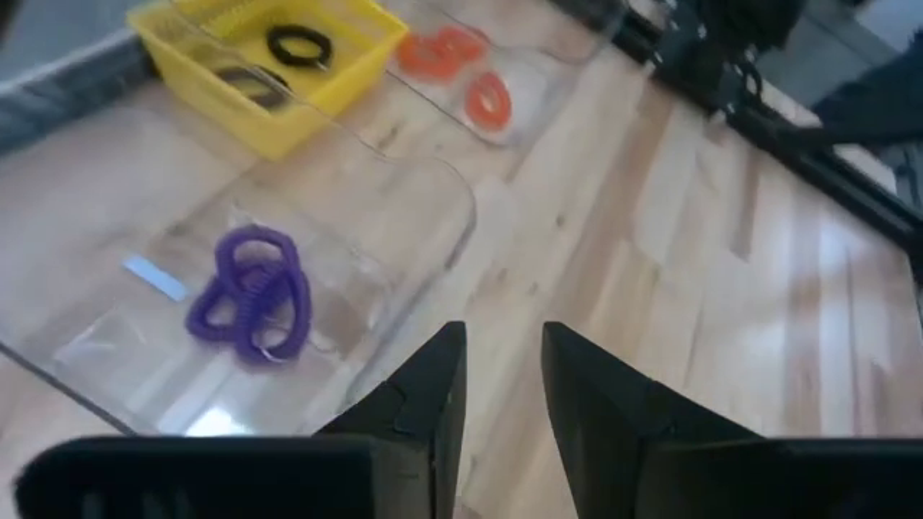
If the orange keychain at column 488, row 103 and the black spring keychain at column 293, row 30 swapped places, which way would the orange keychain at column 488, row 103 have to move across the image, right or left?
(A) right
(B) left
(B) left

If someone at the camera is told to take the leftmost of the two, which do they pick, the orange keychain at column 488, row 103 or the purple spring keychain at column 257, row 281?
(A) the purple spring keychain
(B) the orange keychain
(A) the purple spring keychain

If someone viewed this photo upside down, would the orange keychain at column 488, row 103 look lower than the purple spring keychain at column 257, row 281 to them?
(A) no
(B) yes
(B) yes

